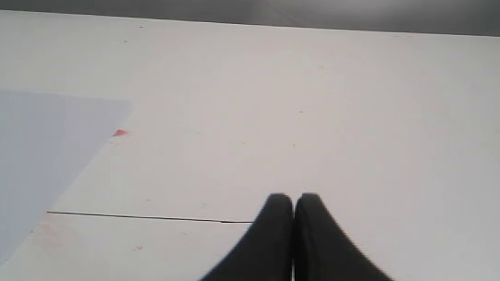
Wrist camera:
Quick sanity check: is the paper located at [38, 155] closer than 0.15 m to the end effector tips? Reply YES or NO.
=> NO
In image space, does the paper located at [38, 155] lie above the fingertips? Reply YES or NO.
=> YES
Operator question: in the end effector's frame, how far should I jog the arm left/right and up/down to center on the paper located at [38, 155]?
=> 0.219 m to the left, 0.098 m down
